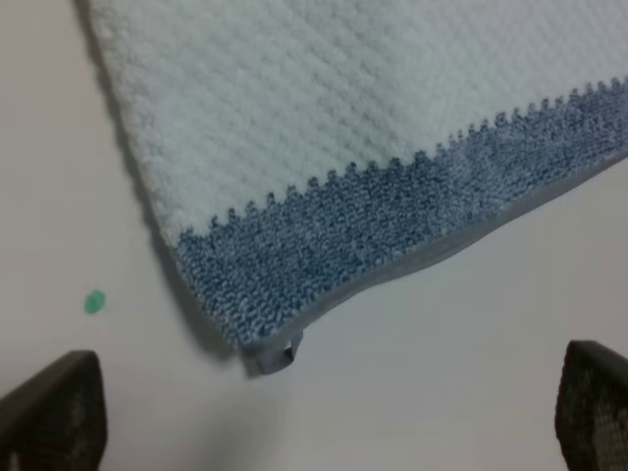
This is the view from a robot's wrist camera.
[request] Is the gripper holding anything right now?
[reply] No, the dark fingers at the lower corners are apart with nothing between them.
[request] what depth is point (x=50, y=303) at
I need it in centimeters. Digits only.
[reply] 20.0
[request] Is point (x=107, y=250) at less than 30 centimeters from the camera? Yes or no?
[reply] Yes.
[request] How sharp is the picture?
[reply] Somewhat soft and blurry.
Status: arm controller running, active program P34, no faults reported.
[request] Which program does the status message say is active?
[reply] The active program is P34.
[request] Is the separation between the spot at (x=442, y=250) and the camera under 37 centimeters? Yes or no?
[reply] Yes.
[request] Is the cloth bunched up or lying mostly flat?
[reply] The cloth is lying mostly flat on the surface.
